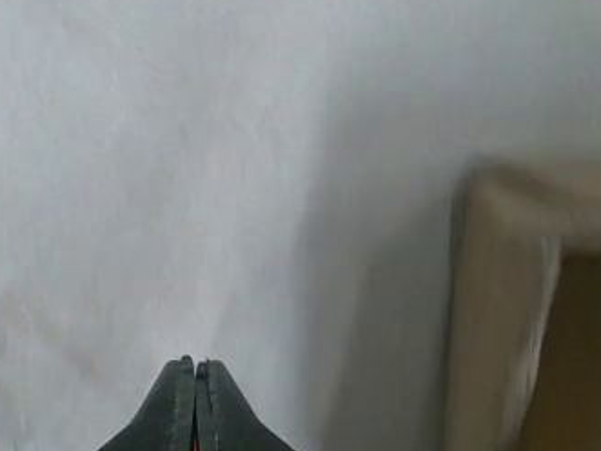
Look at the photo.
Range to pixel (x=371, y=290)? Give it in cm. A rough figure will do. That's 18 centimeters.
What is the distance between the camera and pixel (x=224, y=53)? Give it in cm. A rough figure will do. The depth is 16 centimeters.
What depth would a depth sensor at the camera report for pixel (x=345, y=199)? Give it in cm. A rough figure will do. Approximately 17 centimeters.
How far away does pixel (x=19, y=308) sit from the point where this was shot? Give it in cm. A rough figure will do. It's about 17 centimeters away.
Based on this photo, what's the distance between pixel (x=197, y=311) and pixel (x=224, y=53)? Give it in cm. A rough figure will do. About 6 centimeters.
